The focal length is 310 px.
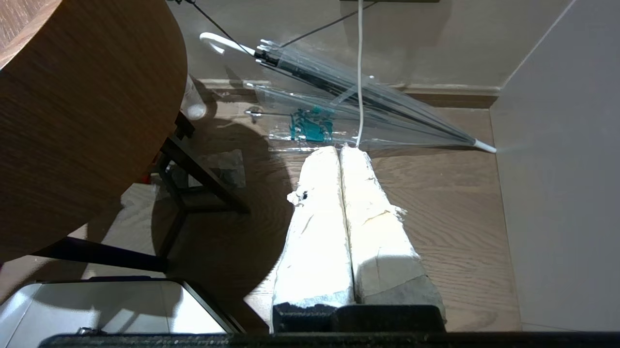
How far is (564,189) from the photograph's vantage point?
0.522m

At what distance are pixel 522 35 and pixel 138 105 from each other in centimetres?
66.0

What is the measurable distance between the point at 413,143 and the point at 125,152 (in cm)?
62.2

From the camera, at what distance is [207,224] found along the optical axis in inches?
29.29

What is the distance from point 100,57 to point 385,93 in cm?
55.1

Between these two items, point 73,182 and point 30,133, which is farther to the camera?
point 73,182

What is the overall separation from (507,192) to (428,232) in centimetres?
20.0

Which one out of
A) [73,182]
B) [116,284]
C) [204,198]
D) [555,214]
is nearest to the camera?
[73,182]

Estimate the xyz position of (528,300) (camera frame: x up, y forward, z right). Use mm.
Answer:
(-254, 624, 441)

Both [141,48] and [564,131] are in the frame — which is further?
[564,131]

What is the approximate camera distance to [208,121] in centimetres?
80.5

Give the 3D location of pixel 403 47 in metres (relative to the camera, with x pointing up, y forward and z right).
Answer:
(0.266, 0.642, 0.191)

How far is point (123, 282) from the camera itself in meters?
0.455

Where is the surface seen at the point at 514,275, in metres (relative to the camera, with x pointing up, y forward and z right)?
(-0.221, 0.678, 0.448)

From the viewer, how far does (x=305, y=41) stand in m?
0.643

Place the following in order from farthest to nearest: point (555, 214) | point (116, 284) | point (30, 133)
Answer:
point (555, 214) > point (116, 284) > point (30, 133)

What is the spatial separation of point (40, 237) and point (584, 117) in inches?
28.05

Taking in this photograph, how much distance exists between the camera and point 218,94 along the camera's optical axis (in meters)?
0.817

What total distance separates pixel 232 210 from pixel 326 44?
419 millimetres

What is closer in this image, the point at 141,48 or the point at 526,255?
the point at 141,48

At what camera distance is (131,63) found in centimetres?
26.0

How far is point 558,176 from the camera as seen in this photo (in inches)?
21.22

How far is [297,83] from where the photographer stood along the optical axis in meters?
0.687
